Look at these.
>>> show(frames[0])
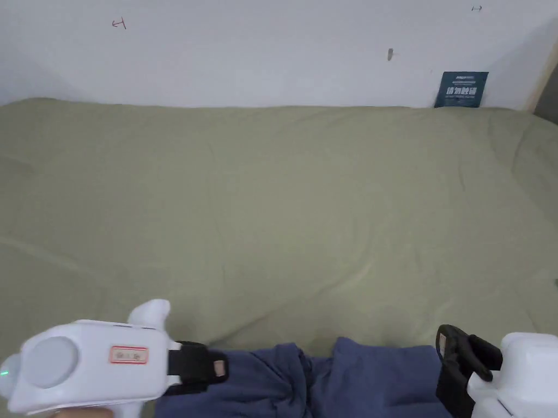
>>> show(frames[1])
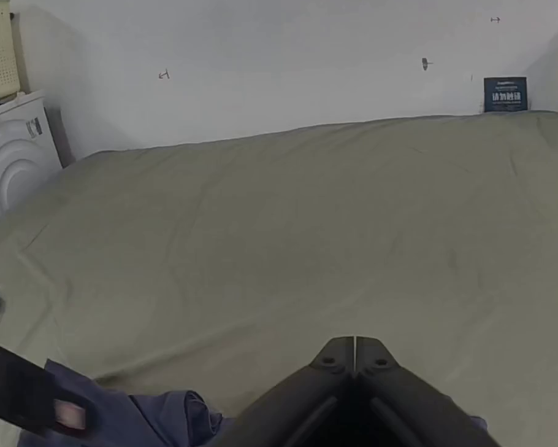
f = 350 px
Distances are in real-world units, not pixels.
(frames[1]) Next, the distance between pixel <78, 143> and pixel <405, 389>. 176.3 cm.
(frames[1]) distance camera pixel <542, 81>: 94.0 cm.
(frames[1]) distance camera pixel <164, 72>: 123.3 cm.
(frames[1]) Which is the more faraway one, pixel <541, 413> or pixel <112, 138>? Pixel <112, 138>.
